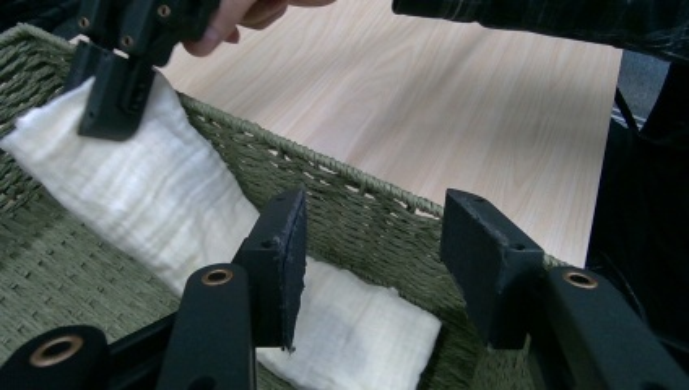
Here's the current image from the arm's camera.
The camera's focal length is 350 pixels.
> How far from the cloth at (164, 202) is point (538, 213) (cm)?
30.1 centimeters
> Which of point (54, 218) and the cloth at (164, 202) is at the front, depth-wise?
The cloth at (164, 202)
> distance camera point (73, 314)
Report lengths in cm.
25.7 centimeters
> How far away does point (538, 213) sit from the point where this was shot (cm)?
31.7 centimeters
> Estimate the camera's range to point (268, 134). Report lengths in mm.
199 millimeters
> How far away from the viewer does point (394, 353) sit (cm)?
22.9 centimeters
